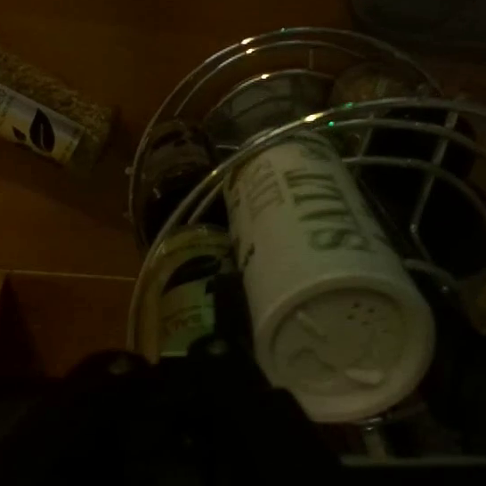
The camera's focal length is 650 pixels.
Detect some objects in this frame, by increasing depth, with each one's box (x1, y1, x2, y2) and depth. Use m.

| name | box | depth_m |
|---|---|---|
| spice jar | [136, 224, 235, 361] | 0.194 |
| spice jar | [134, 118, 226, 246] | 0.292 |

